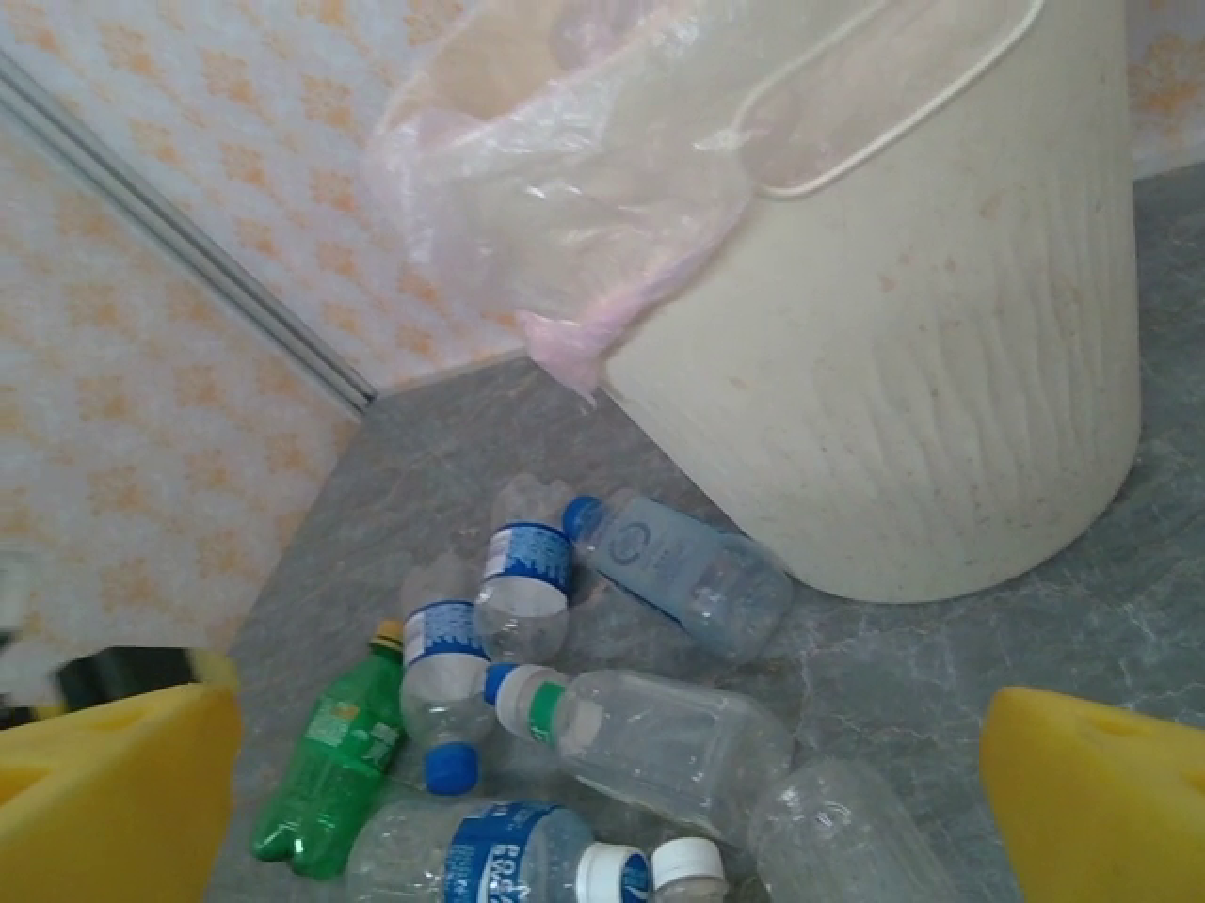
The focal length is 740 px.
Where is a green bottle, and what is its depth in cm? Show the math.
Pixel: (315, 813)
Opposite edges: (307, 730), (387, 768)
Size in the image = sqrt((387 - 307)^2 + (768 - 730)^2) = 89 px
True size: about 5.7 cm
Depth = focal length * true size / size in the image = 740 * 5.7 / 89 = 47.4 cm
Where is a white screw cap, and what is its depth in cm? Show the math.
Pixel: (691, 856)
Opposite edges: (653, 866), (721, 856)
Size in the image = sqrt((721 - 653)^2 + (866 - 856)^2) = 69 px
True size: about 2.9 cm
Depth = focal length * true size / size in the image = 740 * 2.9 / 69 = 31.1 cm
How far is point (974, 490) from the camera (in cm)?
29.3
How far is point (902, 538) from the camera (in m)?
0.318
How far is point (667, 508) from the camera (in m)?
0.426
